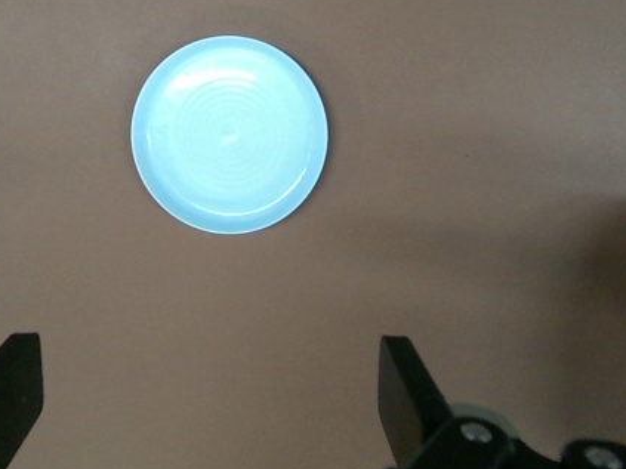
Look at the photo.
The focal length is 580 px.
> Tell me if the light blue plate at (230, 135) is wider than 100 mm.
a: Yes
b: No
a
